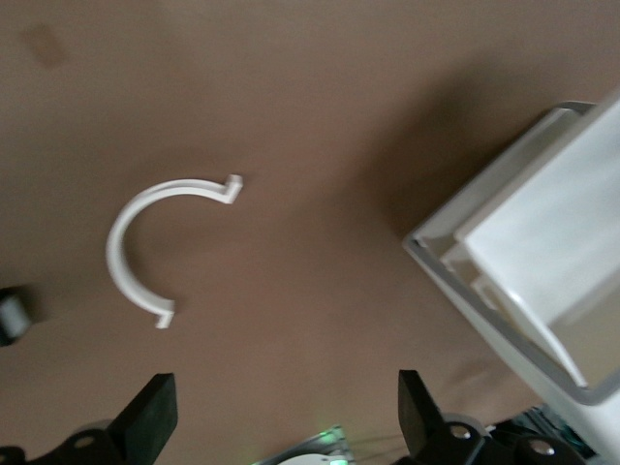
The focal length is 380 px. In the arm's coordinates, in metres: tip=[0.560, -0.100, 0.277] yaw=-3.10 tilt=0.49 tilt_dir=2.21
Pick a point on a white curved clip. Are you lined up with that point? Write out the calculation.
White curved clip: pixel (223, 193)
Where the gripper would land: (227, 180)
Error right in the picture ≈ -0.006 m
Error up in the picture ≈ -0.012 m
Picture right, in the arm's axes = (cos(yaw), sin(yaw)) = (cos(-3.10), sin(-3.10)) = (-0.999, -0.042)
Picture up, in the arm's axes = (-sin(yaw), cos(yaw)) = (0.042, -0.999)
Move = error right × picture right + error up × picture up = -0.006 × (-0.999, -0.042) + (-0.012) × (0.042, -0.999) = (0.005, 0.012) m
New position = tip + move = (0.560, -0.100) + (0.005, 0.012) = (0.565, -0.088) m
Length of the move = √(0.005² + 0.012²) = 0.013 m
Lined up (within 0.02 m)? 0.013 < 0.02, so yes
